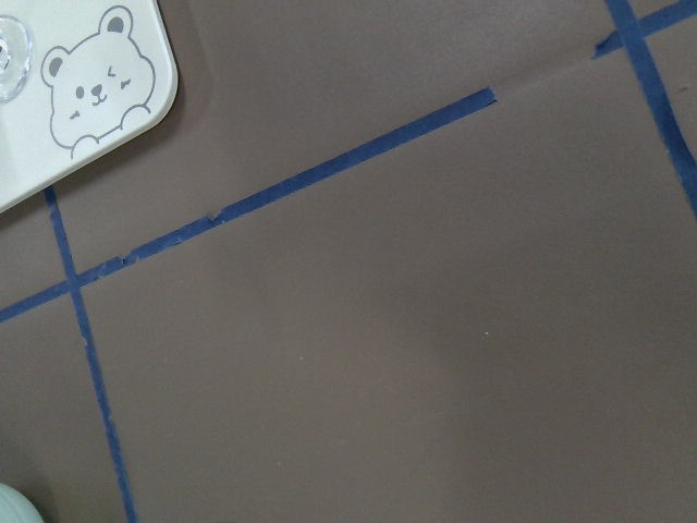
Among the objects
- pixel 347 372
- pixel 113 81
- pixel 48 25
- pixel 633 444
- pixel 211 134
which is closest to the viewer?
pixel 633 444

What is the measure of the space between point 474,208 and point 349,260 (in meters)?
0.080

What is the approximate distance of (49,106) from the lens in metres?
0.389

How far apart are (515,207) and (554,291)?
0.050 m

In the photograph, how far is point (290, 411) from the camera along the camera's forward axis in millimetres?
319

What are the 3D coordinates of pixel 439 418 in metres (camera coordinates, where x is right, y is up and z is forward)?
(0.051, -0.091, 0.288)

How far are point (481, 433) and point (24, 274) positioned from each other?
0.361m

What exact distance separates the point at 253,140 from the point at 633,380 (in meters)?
0.262

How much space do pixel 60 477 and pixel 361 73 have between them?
368 millimetres

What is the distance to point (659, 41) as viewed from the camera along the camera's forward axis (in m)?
0.254

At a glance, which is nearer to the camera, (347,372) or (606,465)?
(606,465)

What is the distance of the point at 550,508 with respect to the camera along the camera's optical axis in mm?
268

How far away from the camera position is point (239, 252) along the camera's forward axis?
333 mm

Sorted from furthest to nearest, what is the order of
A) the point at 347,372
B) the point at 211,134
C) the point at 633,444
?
the point at 211,134 → the point at 347,372 → the point at 633,444

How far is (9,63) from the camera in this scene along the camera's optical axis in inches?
15.86

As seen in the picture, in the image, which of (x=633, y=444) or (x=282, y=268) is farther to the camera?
(x=282, y=268)

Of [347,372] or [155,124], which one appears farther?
[155,124]

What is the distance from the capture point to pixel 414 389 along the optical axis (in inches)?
11.55

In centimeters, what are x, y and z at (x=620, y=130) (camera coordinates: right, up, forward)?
(13.9, 6.7, 25.9)

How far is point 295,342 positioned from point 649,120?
23.2 cm

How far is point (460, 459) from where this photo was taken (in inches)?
11.18

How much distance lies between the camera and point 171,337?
350mm

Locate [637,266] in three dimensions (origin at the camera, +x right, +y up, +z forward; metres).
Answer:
(0.146, -0.003, 0.256)
